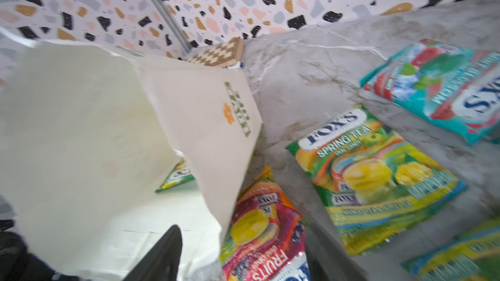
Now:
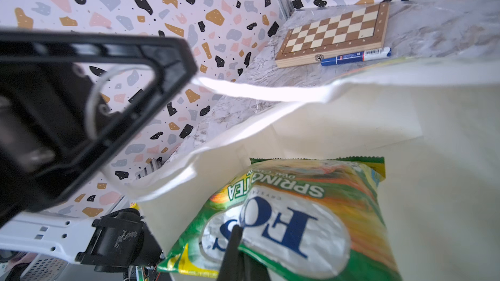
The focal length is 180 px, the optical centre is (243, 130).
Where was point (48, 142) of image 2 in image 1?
moved
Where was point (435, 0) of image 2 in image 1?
[265, 35]
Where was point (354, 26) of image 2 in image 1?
[222, 51]
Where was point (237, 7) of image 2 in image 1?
[140, 44]
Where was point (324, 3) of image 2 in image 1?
[211, 42]
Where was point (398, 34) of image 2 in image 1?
[247, 54]
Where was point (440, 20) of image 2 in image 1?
[265, 45]
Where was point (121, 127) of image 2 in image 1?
moved
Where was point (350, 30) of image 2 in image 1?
[220, 54]
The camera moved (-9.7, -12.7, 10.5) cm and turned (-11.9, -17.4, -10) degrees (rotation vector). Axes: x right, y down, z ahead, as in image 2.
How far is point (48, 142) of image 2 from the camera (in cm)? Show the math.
In image 1: it moved, so can't triangulate
Depth by eye ≈ 7.3 cm
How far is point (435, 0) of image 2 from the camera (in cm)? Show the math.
In image 1: (265, 35)
Lens distortion: small, but non-square pixels can throw off triangulation
Depth by eye ≈ 36.9 cm
